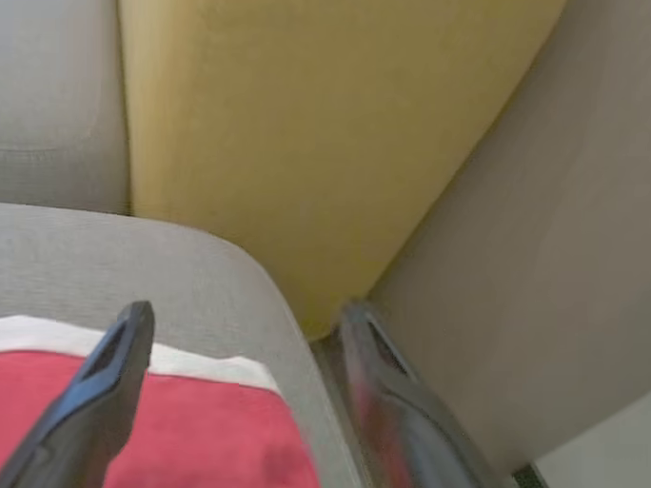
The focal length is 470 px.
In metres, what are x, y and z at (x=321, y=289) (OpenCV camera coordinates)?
(-0.006, 0.055, 0.564)

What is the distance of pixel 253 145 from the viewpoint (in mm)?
388

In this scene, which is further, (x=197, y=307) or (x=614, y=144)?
(x=614, y=144)

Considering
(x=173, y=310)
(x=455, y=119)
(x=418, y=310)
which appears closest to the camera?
(x=173, y=310)

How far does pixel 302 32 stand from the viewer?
338 mm

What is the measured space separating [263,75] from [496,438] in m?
0.457

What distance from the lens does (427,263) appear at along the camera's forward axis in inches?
21.93

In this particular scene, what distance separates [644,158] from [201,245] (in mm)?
329

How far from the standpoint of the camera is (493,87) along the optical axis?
1.416 ft

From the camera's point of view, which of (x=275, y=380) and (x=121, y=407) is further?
(x=275, y=380)

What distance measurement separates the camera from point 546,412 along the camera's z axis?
52.6 cm

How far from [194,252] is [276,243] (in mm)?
141

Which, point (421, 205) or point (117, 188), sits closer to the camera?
point (117, 188)

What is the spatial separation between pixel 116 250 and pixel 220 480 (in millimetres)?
174

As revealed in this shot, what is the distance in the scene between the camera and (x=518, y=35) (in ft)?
1.324

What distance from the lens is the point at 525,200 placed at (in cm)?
46.1

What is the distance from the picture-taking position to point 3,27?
48.3 centimetres

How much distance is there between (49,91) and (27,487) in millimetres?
491

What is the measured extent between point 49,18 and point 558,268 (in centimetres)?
62.6

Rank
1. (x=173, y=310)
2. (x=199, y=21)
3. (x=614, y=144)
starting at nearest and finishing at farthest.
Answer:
(x=173, y=310)
(x=199, y=21)
(x=614, y=144)

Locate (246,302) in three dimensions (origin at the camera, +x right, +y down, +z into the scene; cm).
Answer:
(-5.6, 4.1, 32.6)

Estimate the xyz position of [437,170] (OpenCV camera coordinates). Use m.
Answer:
(0.104, -0.069, 0.482)

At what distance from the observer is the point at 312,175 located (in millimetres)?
427
